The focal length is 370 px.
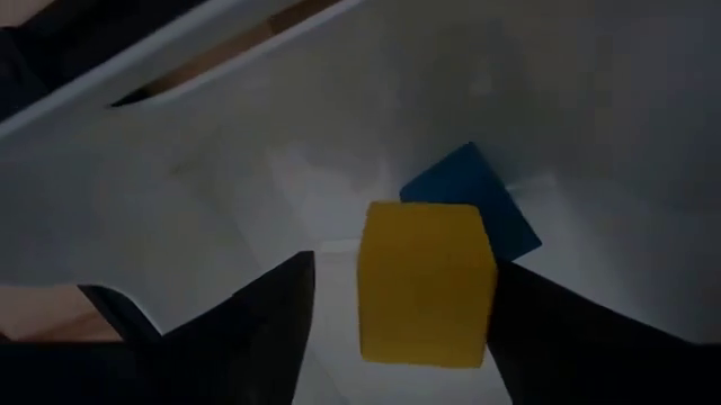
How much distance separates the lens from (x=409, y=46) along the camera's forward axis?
0.118m

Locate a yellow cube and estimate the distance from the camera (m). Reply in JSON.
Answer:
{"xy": [424, 281], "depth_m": 0.083}

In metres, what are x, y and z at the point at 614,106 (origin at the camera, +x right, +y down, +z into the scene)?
(0.081, -0.032, 0.116)

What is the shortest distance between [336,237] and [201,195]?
5.7cm

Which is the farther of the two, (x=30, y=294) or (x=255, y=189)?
(x=30, y=294)

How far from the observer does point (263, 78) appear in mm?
129

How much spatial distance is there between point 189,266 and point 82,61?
3.18 inches

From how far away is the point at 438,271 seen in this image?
81mm

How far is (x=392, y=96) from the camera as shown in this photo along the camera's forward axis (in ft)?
0.412

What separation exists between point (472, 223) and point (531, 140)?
0.168ft

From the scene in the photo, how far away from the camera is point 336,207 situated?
147 mm

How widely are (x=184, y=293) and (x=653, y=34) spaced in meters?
0.167

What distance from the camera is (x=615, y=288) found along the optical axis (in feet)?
0.473

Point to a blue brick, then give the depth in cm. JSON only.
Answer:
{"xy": [486, 194], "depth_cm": 11.1}

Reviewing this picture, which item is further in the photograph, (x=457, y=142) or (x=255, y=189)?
(x=255, y=189)

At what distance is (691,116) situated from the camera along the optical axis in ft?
0.374

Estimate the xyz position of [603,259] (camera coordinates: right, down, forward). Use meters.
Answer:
(0.093, 0.021, 0.139)

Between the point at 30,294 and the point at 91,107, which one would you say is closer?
the point at 91,107

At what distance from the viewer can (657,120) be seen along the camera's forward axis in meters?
0.116
